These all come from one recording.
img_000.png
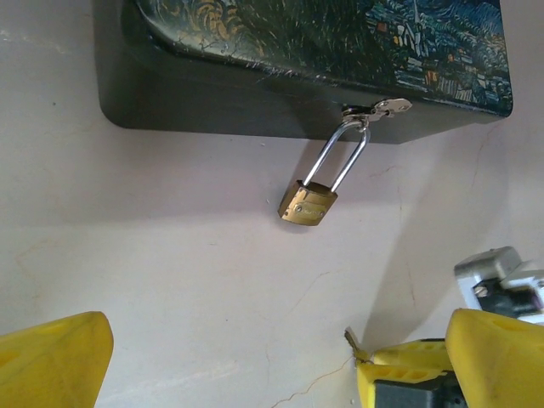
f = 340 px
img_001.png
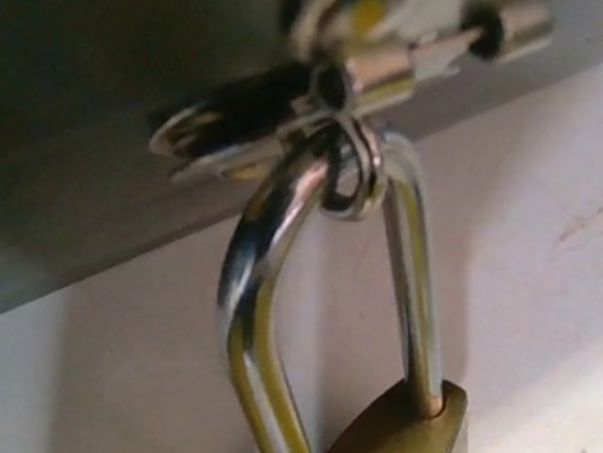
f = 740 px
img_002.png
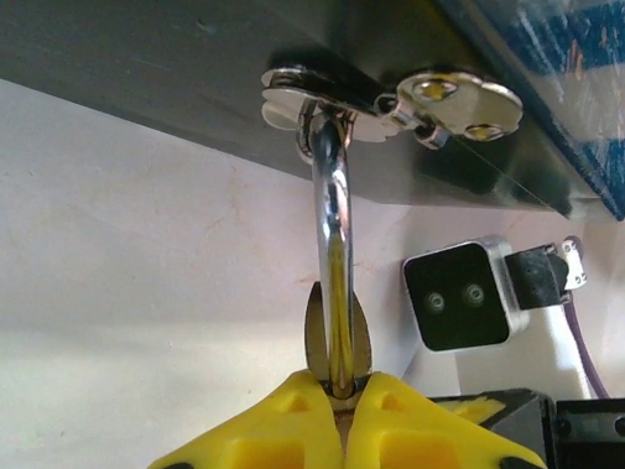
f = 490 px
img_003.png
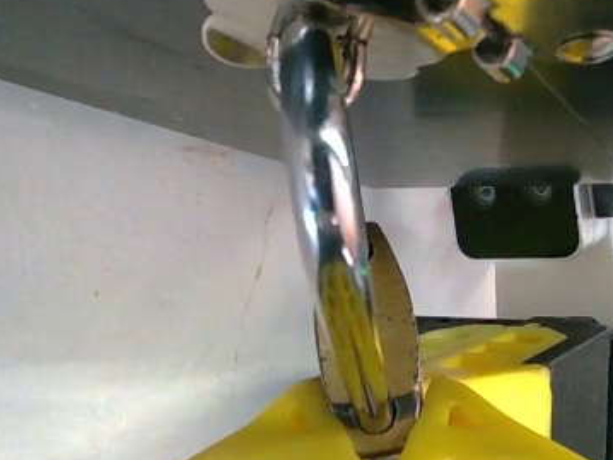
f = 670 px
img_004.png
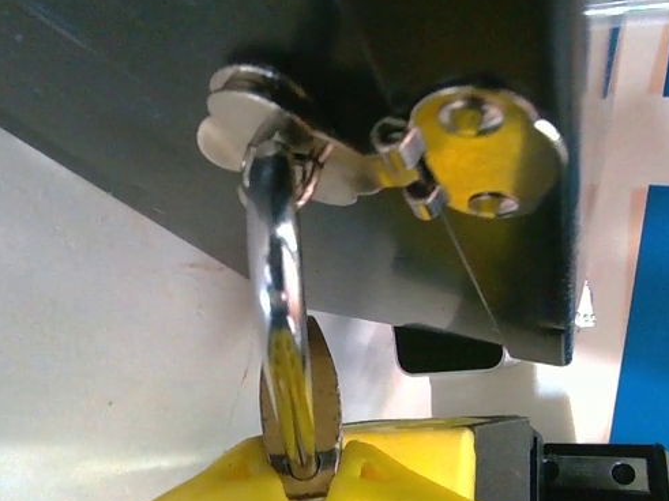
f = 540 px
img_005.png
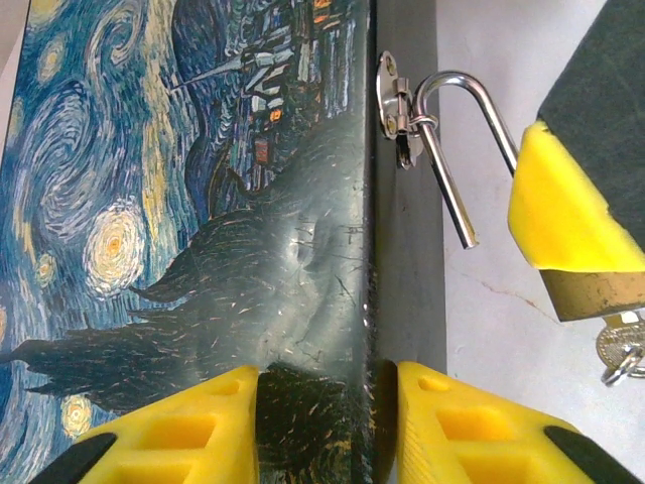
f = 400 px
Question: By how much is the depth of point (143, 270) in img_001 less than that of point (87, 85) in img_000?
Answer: 5.7 cm

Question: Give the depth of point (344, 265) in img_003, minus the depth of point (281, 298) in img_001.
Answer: -4.2 cm

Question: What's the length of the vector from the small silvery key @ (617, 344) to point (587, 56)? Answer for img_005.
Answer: approx. 10.4 cm

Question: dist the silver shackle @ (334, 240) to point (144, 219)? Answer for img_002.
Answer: approx. 5.7 cm

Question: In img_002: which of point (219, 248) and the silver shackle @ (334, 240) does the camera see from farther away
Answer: point (219, 248)

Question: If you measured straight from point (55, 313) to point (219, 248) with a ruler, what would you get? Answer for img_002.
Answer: approx. 4.4 cm

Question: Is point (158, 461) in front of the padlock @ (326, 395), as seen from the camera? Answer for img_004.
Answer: no

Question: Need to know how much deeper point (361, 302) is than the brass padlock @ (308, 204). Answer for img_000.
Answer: approx. 4.5 cm

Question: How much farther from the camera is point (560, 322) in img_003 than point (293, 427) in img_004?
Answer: 9.5 cm

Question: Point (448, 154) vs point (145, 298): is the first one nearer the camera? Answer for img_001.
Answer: no

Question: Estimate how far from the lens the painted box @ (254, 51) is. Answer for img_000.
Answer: approx. 11.0 cm

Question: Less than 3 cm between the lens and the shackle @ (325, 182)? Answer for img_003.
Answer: no

